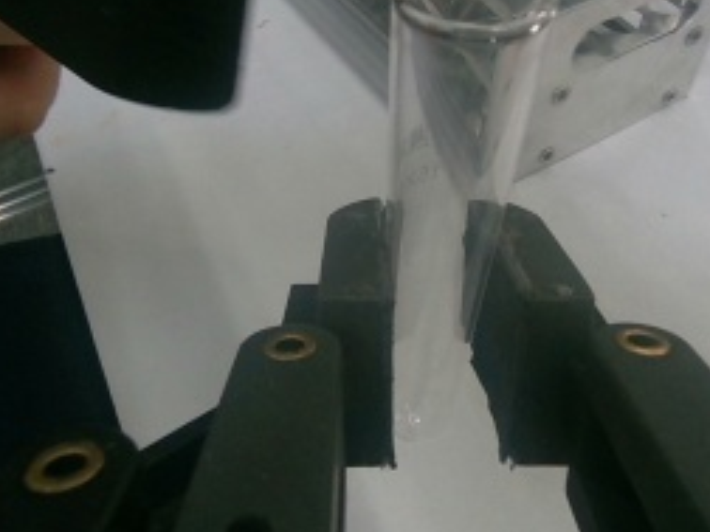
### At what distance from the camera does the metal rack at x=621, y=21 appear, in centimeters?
22.6

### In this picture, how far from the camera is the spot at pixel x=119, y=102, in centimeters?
30.9

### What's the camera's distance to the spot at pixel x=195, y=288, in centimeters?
23.5

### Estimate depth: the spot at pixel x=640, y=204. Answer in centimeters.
23.8

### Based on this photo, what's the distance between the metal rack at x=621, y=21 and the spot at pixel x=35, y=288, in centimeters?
28.1

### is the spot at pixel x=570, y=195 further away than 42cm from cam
no

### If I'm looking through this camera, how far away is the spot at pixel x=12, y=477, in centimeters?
5.8

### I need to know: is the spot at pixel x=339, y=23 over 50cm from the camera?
no

